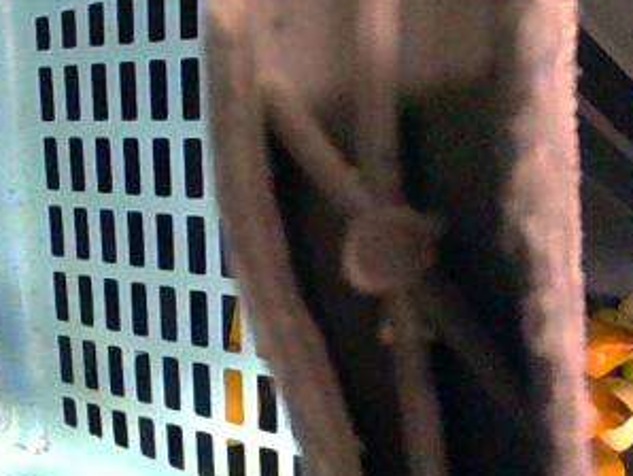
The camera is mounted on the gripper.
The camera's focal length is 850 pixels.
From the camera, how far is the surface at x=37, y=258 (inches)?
~13.4 in
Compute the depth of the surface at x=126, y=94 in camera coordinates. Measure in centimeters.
~29.7 cm
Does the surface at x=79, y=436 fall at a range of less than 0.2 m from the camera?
No
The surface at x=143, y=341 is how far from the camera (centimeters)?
~31.1 cm
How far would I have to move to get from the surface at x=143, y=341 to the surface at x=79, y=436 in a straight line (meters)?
~0.067 m
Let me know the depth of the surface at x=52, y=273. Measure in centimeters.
~33.7 cm
